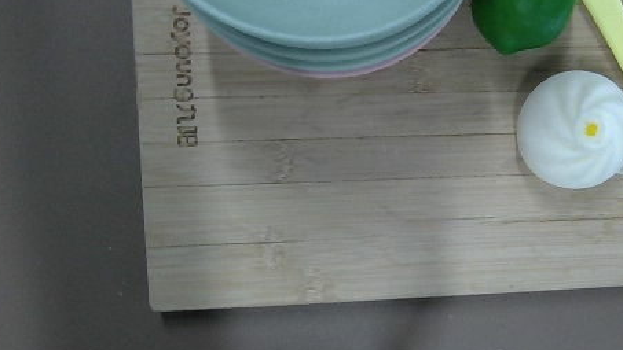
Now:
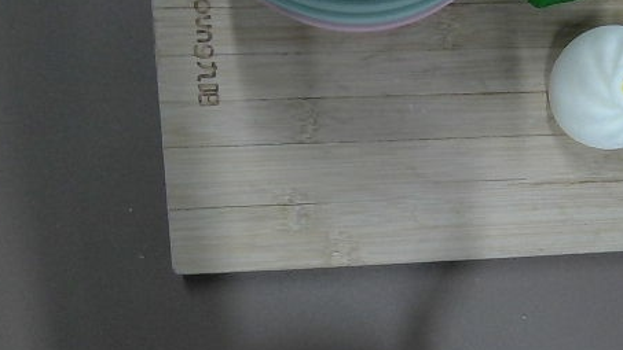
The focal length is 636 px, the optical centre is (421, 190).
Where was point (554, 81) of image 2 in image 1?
[522, 124]
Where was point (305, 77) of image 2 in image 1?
[282, 119]
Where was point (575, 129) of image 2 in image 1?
[542, 170]
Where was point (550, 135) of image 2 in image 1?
[520, 175]
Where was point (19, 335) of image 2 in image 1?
out of view
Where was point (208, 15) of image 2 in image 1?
[188, 61]
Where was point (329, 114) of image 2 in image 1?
[304, 155]
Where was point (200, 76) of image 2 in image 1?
[179, 118]
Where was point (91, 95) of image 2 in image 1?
[74, 136]
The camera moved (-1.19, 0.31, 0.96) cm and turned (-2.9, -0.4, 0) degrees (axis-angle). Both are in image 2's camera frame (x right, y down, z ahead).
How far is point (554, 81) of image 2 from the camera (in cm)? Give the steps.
Same point in image 1: (522, 124)
Lens distortion: small
Corrected for the turn = (522, 124) rotated by (2.9, 0.4, 0) degrees = (527, 91)
Shift in x = 527 − 554 = -27 px
Pixels from centre = 527 − 421 = 106 px
Depth = (focal length × move right − pixels from centre × move ahead) / shift = (636 × (-1.19) − 106 × 0.96) / (-27) = (-756.84 − 101.76) / (-27) = -858.6 / (-27) = 31.8 cm
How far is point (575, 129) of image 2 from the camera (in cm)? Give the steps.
Same point in image 1: (542, 170)
Lens distortion: small
Corrected for the turn = (542, 170) rotated by (2.9, 0.4, 0) degrees = (547, 138)
Shift in x = 547 − 575 = -28 px
Pixels from centre = 547 − 421 = 126 px
Depth = (focal length × move right − pixels from centre × move ahead) / shift = (636 × (-1.19) − 126 × 0.96) / (-28) = (-756.84 − 120.96) / (-28) = -877.8 / (-28) = 31.3 cm
